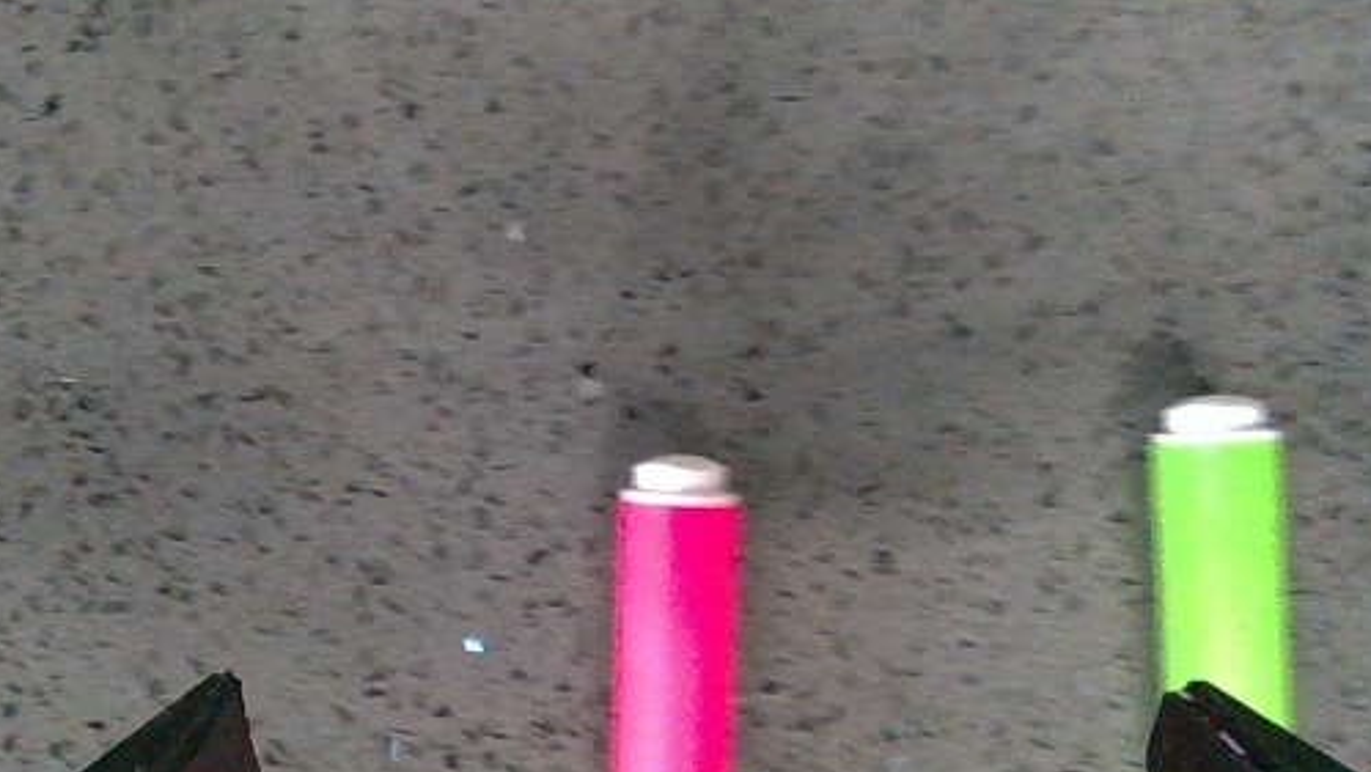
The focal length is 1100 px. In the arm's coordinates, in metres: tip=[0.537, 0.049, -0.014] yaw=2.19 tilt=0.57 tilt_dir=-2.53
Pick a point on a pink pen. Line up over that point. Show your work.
Pink pen: at (677, 619)
Going straight down, the gripper lands at: (653, 658)
Error right in the picture ~ 0.003 m
Error up in the picture ~ 0.005 m
Picture right, in the arm's axes = (cos(yaw), sin(yaw)) = (cos(2.19), sin(2.19)) = (-0.580, 0.814)
Picture up, in the arm's axes = (-sin(yaw), cos(yaw)) = (-0.814, -0.580)
Move = error right * picture right + error up * picture up = 0.003 * (-0.580, 0.814) + 0.005 * (-0.814, -0.580) = (-0.006, 0.000) m
Goal = tip + move = (0.537, 0.049) + (-0.006, 0.000) = (0.531, 0.049) m
Length of the move = sqrt((-0.006)**2 + 0.000**2) = 0.006 m
Lined up before the move (within 0.02 m)? 0.006 < 0.02, so yes
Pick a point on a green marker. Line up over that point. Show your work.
Green marker: at (1218, 534)
Going straight down, the gripper lands at: (653, 658)
Error right in the picture ~ 0.072 m
Error up in the picture ~ 0.017 m
Picture right, in the arm's axes = (cos(yaw), sin(yaw)) = (cos(2.19), sin(2.19)) = (-0.580, 0.814)
Picture up, in the arm's axes = (-sin(yaw), cos(yaw)) = (-0.814, -0.580)
Move = error right * picture right + error up * picture up = 0.072 * (-0.580, 0.814) + 0.017 * (-0.814, -0.580) = (-0.056, 0.049) m
Goal = tip + move = (0.537, 0.049) + (-0.056, 0.049) = (0.481, 0.098) m
Length of the move = sqrt((-0.056)**2 + 0.049**2) = 0.074 m
Lined up before the move (within 0.02 m)? 0.074 >= 0.02, so no
